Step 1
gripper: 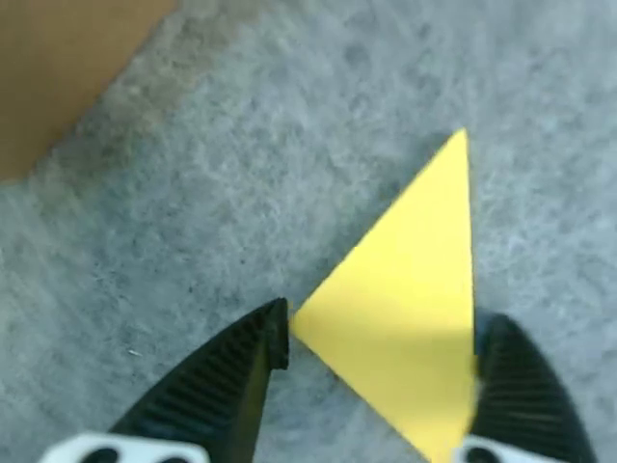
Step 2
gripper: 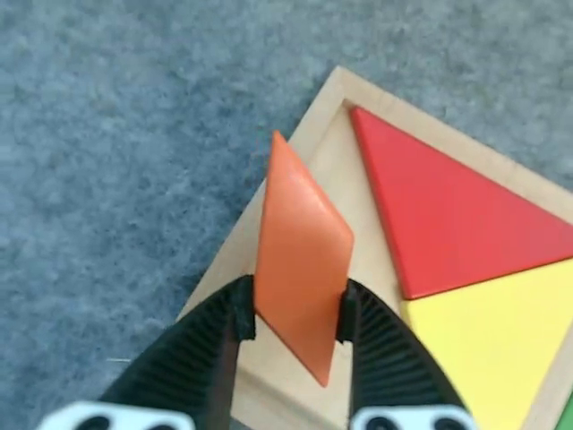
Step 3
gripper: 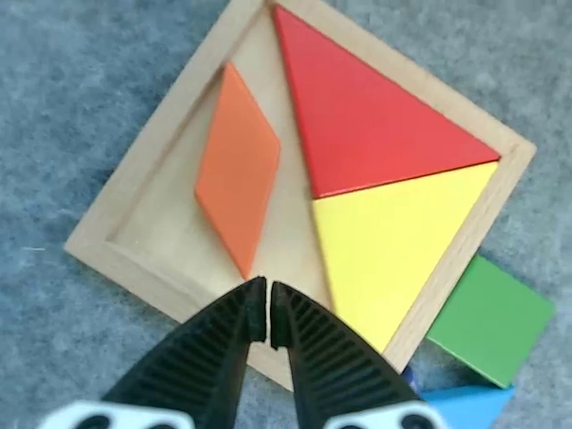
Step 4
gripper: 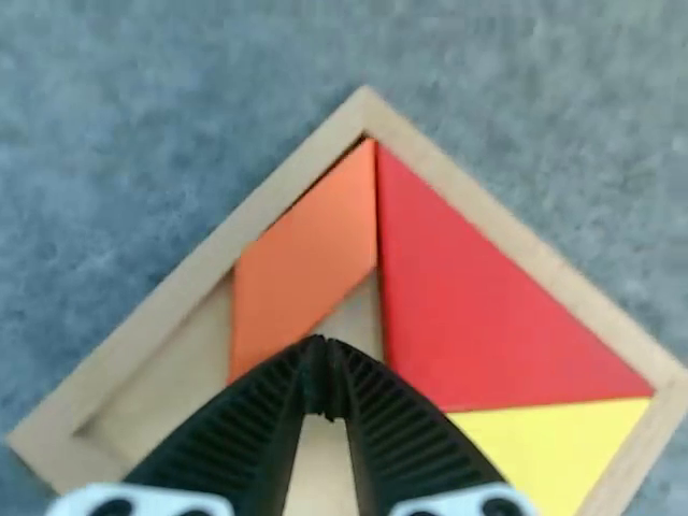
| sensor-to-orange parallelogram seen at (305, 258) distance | 5 inches. |
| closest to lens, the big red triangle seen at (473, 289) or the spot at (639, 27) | The big red triangle seen at (473, 289). |
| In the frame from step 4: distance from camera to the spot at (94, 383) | 4 inches. |
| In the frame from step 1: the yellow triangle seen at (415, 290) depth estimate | 4 inches. |
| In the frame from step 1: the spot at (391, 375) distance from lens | 5 inches. |
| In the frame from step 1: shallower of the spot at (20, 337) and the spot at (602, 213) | The spot at (602, 213). |
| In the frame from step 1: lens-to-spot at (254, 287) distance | 5 inches. |
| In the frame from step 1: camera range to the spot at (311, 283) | 5 inches. |
